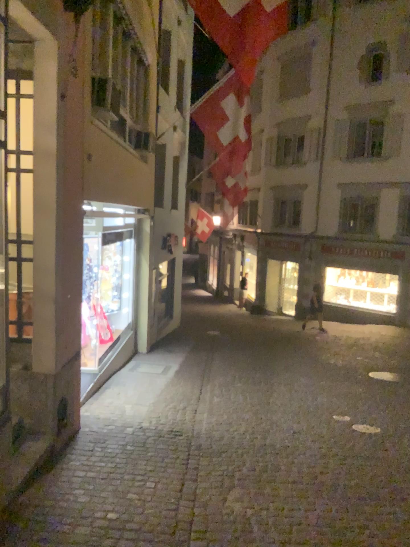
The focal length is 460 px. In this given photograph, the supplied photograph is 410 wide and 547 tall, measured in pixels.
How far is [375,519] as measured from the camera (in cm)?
317

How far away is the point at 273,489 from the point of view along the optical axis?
355cm

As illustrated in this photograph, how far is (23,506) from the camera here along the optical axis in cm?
310

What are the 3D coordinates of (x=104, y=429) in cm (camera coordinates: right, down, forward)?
(-101, 164, 463)

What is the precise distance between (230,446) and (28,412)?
6.18ft

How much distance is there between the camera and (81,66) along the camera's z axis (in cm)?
412

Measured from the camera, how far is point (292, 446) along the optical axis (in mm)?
4387

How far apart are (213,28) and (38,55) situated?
1503mm

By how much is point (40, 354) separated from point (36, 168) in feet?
5.13

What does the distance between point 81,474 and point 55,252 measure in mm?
1821

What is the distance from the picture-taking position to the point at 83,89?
165 inches

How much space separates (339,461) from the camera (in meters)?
4.10

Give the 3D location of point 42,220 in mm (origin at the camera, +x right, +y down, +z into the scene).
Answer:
(-1347, -395, 3820)

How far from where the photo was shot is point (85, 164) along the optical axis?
179 inches

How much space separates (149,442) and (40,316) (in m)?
1.61

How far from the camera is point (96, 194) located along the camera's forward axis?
4895 millimetres

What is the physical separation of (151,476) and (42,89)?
3250 mm

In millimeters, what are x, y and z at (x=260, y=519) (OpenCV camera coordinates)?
(385, 1721, 3133)
